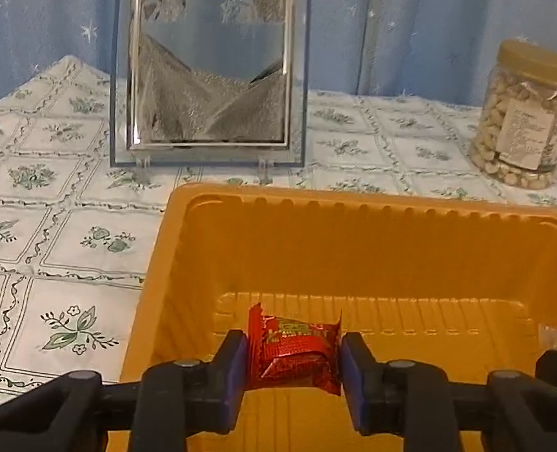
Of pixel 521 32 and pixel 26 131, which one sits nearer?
pixel 26 131

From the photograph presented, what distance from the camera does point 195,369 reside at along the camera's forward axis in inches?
4.06

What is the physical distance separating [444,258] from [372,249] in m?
0.05

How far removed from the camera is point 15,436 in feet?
0.21

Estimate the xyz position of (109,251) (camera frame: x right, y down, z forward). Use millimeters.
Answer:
(-121, 18, 330)

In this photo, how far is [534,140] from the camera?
0.44m

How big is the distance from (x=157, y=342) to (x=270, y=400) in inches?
3.18

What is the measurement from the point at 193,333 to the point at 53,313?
0.10 m

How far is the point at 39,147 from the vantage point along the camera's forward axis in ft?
1.46

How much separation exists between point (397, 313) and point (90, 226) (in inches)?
9.19

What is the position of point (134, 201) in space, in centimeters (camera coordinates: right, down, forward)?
(-11.8, -2.0, 38.3)

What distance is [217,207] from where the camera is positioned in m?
0.29

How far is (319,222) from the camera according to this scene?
0.957ft

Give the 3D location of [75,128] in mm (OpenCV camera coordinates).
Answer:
(-220, -105, 482)

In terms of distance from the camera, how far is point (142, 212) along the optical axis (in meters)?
0.37

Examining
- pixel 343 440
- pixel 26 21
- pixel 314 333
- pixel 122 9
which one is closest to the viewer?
pixel 314 333

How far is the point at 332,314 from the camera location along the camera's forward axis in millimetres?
301

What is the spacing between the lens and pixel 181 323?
233mm

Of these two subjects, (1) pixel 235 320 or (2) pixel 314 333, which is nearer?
(2) pixel 314 333

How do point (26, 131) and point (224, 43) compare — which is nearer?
point (224, 43)

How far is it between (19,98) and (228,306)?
424 millimetres

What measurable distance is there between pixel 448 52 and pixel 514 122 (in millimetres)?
306

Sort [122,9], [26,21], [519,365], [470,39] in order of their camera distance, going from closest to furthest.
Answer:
[519,365] → [122,9] → [26,21] → [470,39]
